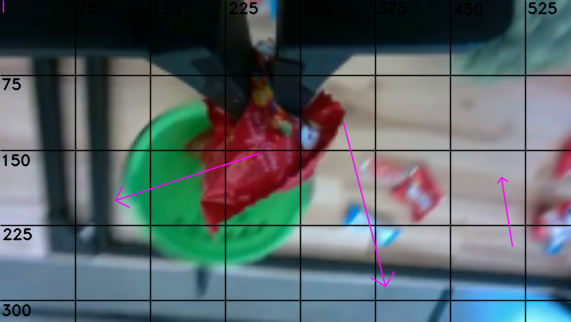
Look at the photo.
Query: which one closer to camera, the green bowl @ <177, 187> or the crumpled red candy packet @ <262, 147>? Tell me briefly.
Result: It's the crumpled red candy packet.
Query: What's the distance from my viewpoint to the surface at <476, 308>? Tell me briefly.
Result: It's 178.3cm away.
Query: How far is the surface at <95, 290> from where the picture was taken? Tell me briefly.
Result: The depth is 143.9cm.
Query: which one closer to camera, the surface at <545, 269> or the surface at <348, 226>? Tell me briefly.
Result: It looks like the surface at <348, 226> is nearer.
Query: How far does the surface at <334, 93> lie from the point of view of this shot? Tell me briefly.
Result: 38.6cm, roughly.
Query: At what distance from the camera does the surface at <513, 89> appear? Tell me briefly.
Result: Looks like 41.3cm.
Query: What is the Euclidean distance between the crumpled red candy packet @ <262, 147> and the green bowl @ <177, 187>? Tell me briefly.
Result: Around 27.5cm, point to point.
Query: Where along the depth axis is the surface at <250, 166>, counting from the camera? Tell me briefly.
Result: Roughly 9.7cm from the viewpoint.
